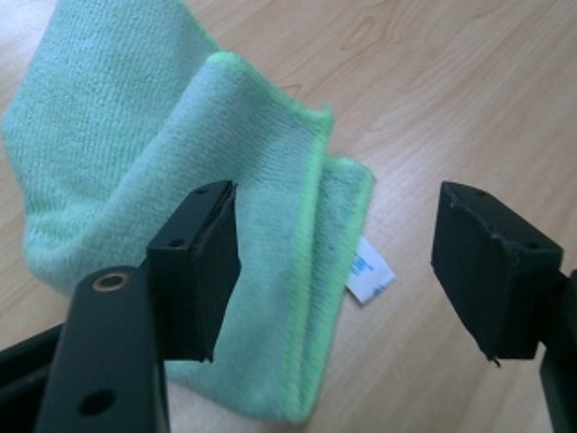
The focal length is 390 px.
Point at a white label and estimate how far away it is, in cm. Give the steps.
Position in the image: (372, 275)
Edge pixels: (346, 285), (381, 256)
Span in pixels = sqrt((381 - 346)^2 + (285 - 256)^2) = 45 px
Physical span ≈ 2.0 cm
Depth = focal length * physical span / span in pixels = 390 * 2.0 / 45 = 17.3 cm
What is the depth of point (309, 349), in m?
0.154
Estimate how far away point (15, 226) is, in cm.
18.4
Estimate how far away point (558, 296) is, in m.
0.075
